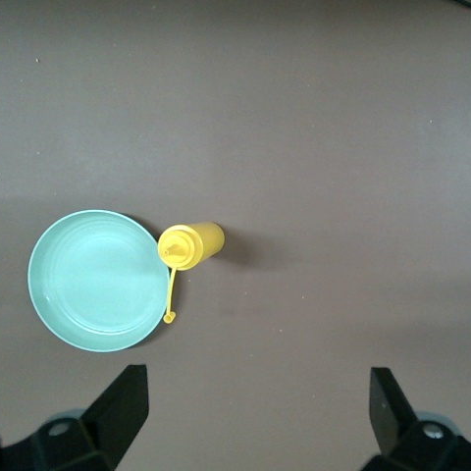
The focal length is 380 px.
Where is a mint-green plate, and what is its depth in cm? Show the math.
Position in the image: (98, 275)
Opposite edges: (98, 210), (98, 351)
Apparent span = 351 - 210 = 141 px
True span ≈ 19.8 cm
Depth = focal length × true span / apparent span = 380 × 19.8 / 141 = 53.4 cm
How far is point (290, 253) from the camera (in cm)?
53.1
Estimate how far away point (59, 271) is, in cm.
53.6
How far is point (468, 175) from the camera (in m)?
0.513
